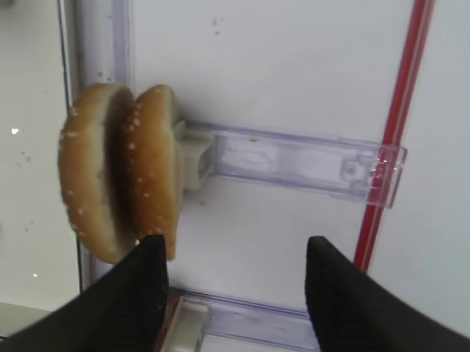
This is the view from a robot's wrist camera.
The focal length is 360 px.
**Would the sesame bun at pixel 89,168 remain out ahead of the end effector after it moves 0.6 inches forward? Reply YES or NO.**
YES

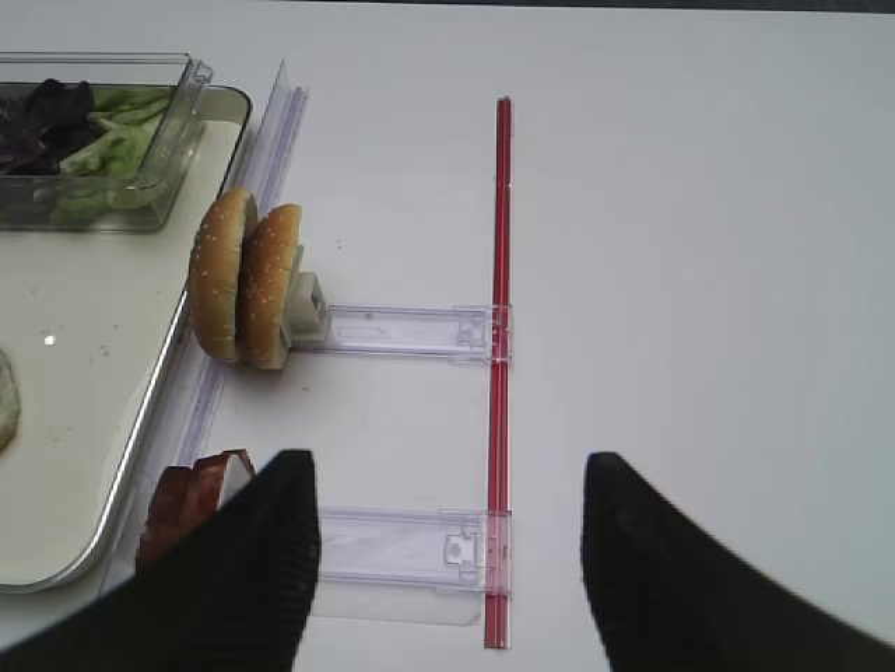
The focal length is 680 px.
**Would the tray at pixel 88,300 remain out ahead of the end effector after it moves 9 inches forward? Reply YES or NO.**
YES

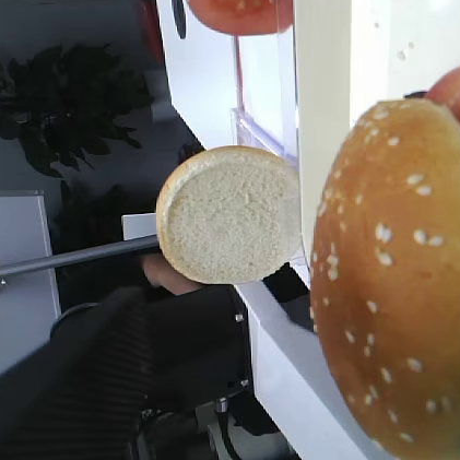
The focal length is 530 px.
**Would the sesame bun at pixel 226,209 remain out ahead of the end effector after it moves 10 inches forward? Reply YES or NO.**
NO

